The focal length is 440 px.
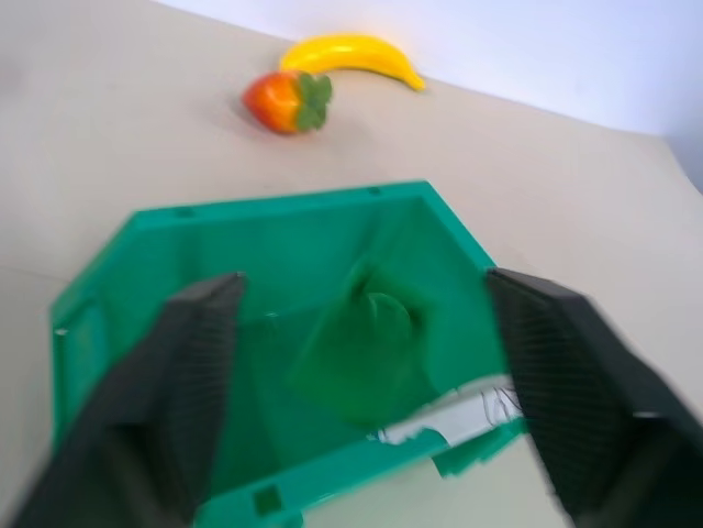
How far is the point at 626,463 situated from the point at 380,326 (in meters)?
0.19

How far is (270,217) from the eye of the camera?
203mm

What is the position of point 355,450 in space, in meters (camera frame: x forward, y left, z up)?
(0.140, -0.003, -0.061)

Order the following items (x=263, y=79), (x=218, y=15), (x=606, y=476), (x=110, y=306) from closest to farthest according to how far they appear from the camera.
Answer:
(x=606, y=476) < (x=110, y=306) < (x=263, y=79) < (x=218, y=15)

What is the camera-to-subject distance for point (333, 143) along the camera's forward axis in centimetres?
41.5

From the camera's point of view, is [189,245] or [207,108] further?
[207,108]

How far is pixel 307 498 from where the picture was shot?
126 mm

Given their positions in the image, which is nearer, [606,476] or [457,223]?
[606,476]

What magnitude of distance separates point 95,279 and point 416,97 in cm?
45.9

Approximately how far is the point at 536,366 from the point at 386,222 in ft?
0.55

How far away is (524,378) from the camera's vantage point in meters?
0.08

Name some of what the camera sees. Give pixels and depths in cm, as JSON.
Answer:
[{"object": "teal-green rectangular plastic storage bin", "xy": [144, 246], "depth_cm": 17.7}]

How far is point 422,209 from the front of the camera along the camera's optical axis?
23.5cm

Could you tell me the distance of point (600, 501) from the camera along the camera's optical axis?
0.06m

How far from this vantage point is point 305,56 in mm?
451

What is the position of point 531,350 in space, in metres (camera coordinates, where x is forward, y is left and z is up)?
(0.079, -0.034, -0.016)

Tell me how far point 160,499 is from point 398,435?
0.09 meters

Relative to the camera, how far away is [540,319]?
7.5 cm
